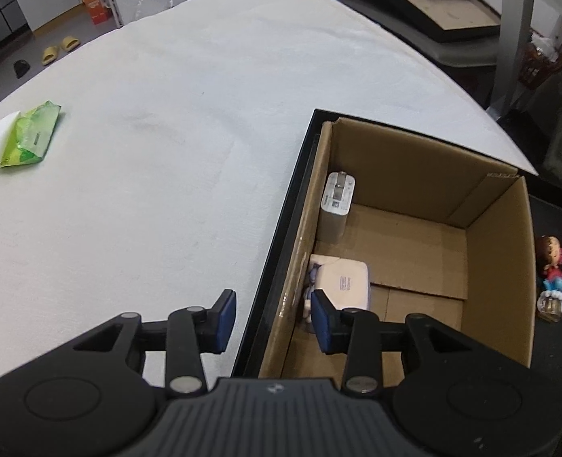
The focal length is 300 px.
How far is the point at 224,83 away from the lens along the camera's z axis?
33.2 centimetres

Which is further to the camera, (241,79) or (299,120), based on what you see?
(241,79)

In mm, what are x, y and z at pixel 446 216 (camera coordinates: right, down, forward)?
(140, -10, 227)

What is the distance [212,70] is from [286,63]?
0.097 meters

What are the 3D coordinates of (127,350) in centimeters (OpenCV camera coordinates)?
(-4.2, 3.4, 7.0)

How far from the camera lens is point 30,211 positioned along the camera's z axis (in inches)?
10.39

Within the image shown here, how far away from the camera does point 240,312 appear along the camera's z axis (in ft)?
0.719

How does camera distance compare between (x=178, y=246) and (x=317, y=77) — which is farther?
(x=317, y=77)

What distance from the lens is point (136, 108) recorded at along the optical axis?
32.0cm

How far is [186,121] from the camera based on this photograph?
0.998 ft

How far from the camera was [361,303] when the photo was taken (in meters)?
0.177

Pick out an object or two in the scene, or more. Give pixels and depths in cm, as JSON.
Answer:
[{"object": "flat white adapter", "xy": [344, 283], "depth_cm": 18.3}, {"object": "white charger", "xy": [338, 197], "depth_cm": 20.5}, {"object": "cardboard box", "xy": [496, 262], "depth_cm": 17.6}, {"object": "white tablecloth", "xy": [155, 157], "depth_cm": 28.4}, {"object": "green tissue pack", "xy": [28, 135], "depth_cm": 27.4}]

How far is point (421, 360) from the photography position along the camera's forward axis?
0.066 m

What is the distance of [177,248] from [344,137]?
15.9 centimetres

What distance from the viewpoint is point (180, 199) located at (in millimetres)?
261

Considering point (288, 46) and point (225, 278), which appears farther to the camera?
point (288, 46)

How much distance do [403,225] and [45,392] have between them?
0.834 feet

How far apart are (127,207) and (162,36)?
0.337m
